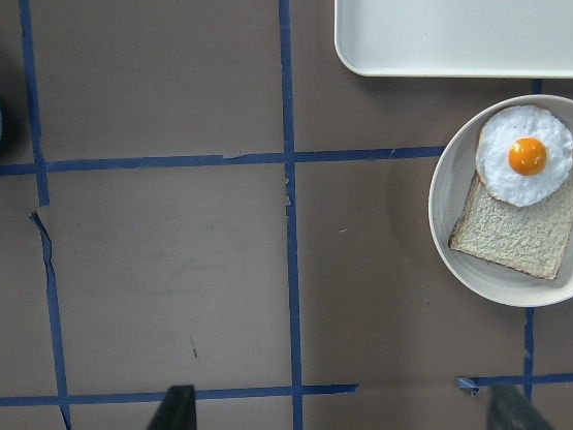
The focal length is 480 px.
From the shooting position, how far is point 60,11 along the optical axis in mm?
456

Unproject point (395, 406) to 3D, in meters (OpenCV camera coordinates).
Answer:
(0.114, 0.200, 0.493)

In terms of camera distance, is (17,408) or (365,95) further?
(17,408)

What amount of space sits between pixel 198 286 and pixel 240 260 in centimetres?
4.9

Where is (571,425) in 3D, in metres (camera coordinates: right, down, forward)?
(0.303, 0.223, 0.494)

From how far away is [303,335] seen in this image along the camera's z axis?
487mm

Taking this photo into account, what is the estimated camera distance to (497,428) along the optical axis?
0.14 metres

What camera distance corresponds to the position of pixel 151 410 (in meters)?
0.50

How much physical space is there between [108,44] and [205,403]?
0.37m

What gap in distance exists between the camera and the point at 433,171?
467mm

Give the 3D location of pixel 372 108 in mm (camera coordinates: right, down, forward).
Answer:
(83, -103, 461)

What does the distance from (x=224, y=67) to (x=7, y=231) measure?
26.6 centimetres

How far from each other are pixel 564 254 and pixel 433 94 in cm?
20.0

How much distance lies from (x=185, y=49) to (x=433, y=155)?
0.26 m

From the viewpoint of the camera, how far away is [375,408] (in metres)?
0.49

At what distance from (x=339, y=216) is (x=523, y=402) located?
0.35 m

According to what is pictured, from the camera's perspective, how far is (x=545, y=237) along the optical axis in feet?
1.49

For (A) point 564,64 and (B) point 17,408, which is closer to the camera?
(A) point 564,64

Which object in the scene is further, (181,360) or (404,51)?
(181,360)

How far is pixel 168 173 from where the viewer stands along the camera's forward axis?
1.544ft

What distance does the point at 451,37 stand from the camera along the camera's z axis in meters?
0.45
